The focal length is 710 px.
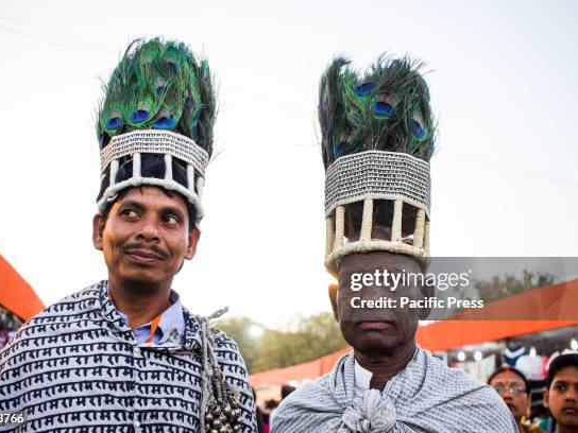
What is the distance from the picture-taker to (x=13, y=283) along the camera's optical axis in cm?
773

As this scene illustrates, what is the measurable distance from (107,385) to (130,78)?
4.85 feet

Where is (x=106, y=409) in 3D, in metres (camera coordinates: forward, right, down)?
(2.76, -0.71, 0.76)

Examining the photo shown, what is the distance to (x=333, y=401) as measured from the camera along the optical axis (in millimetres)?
3173

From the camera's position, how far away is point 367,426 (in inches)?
115

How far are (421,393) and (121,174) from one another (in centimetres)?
162

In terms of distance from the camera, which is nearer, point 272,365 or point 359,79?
point 359,79

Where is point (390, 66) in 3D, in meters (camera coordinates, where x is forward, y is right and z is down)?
(3.58, 0.51, -0.76)

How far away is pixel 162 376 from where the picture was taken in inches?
114

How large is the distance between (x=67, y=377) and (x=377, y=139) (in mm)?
1760

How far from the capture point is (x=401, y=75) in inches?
139

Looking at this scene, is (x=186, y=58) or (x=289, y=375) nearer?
(x=186, y=58)

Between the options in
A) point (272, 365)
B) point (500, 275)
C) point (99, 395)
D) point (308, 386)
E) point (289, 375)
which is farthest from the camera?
point (272, 365)

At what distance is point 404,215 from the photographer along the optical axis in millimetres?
3389

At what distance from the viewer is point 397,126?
11.3 ft

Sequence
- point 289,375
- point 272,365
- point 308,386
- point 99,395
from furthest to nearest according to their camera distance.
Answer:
1. point 272,365
2. point 289,375
3. point 308,386
4. point 99,395

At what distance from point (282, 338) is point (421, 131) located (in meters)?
45.3

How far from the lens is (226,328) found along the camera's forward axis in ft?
168

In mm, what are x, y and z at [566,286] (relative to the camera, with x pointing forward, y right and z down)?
(7458, 2913, 729)

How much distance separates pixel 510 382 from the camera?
5.89 meters

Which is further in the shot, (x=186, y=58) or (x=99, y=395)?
(x=186, y=58)

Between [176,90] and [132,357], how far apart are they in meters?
1.28

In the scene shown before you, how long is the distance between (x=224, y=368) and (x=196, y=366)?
0.48 ft
